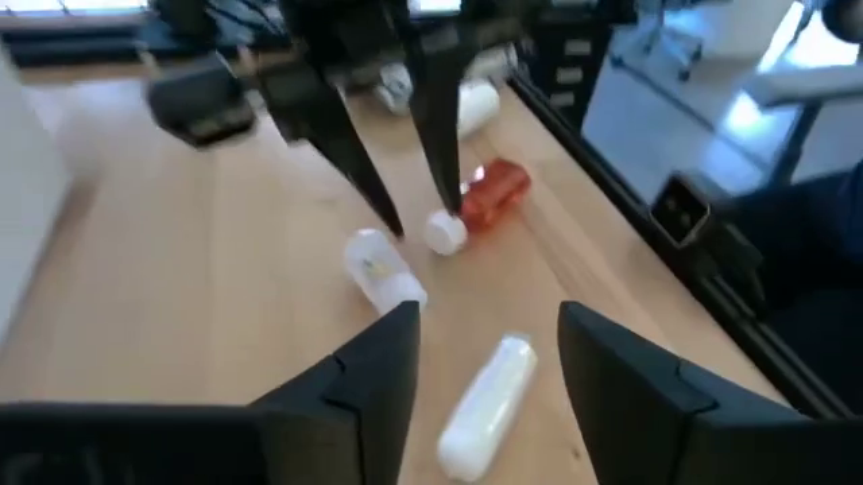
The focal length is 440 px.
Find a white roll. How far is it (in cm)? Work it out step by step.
Pixel: (480, 419)
Edges: (466, 394), (512, 420)
Size in pixels = √((512 - 466)² + (420 - 394)²) = 53 px
True size ≈ 2.8 cm
Distance from the camera = focal length × true size / size in pixels = 440 × 2.8 / 53 = 23.2 cm
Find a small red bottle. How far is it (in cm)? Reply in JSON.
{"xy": [495, 189], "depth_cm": 35.2}
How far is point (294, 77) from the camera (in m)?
0.19
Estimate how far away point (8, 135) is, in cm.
28.9
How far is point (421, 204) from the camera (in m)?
0.38
